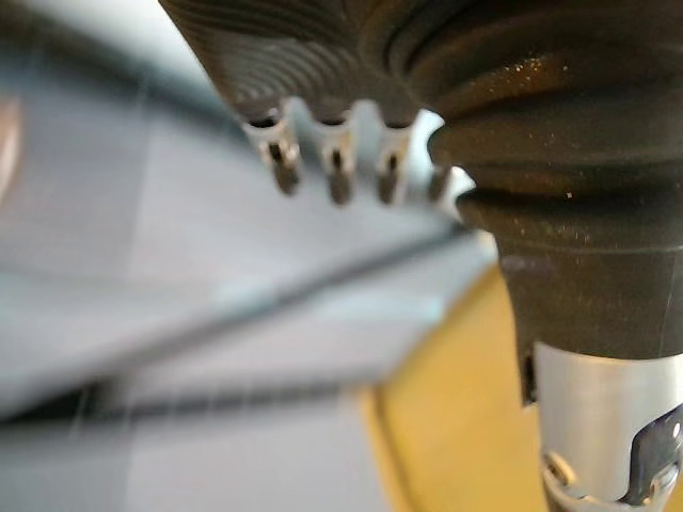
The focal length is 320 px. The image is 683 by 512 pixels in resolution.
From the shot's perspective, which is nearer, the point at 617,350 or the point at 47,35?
the point at 617,350

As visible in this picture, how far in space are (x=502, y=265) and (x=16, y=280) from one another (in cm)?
39.9

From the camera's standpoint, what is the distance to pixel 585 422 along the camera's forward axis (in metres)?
0.09

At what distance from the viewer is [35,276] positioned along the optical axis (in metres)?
0.29

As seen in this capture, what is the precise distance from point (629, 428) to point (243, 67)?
14.0cm

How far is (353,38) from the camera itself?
78mm

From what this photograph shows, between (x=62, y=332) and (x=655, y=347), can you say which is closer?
(x=655, y=347)

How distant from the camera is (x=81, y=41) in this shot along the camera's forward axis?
26.1 centimetres

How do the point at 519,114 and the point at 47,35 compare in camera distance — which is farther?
the point at 47,35

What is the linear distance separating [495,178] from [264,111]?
0.275 feet

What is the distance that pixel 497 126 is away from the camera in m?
0.07

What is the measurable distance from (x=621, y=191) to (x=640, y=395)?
51 mm

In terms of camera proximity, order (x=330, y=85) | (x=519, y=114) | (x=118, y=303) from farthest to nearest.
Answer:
(x=118, y=303) > (x=330, y=85) > (x=519, y=114)

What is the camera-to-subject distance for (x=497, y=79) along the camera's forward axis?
0.203 feet

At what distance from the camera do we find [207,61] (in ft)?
0.29

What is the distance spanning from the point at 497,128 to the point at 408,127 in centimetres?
6.7

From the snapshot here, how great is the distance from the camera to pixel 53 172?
27.7 cm

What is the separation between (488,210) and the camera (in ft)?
0.26

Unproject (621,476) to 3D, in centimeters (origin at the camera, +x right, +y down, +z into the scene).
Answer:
(8.0, 6.2, 9.5)

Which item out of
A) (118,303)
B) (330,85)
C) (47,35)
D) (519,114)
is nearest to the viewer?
(519,114)

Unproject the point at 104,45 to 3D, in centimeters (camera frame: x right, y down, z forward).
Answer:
(-20.8, -18.5, 26.8)

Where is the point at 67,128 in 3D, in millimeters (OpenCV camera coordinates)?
(-242, -117, 273)

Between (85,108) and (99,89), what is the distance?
0.02m
